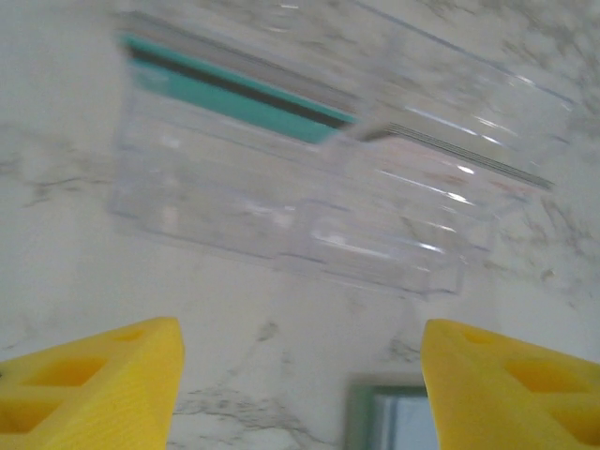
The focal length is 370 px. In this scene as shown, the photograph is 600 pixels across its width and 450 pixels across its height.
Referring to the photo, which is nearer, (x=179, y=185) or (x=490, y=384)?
(x=490, y=384)

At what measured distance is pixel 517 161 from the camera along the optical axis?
294 millimetres

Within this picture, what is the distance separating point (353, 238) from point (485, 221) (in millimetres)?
111

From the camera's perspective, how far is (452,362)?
0.252 feet

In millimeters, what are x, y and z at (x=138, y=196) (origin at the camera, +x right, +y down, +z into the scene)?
(-89, -15, 202)

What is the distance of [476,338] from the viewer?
0.256 feet

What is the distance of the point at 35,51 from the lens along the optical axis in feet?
0.65

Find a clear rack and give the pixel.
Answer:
(281, 216)

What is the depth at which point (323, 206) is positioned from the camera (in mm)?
235

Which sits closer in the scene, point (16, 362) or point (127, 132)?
point (16, 362)

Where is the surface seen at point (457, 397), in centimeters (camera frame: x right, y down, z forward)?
(3.3, 3.6, 7.4)

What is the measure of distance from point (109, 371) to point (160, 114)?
0.18 metres

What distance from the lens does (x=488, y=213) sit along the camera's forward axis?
0.907ft

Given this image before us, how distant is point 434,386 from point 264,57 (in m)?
0.22

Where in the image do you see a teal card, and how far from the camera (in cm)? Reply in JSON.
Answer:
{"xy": [216, 97], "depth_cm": 15.3}

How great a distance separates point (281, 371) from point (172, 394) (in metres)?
0.13

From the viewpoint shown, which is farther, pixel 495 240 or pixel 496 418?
pixel 495 240

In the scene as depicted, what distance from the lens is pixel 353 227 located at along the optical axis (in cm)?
23.9

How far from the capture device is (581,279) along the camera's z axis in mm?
296
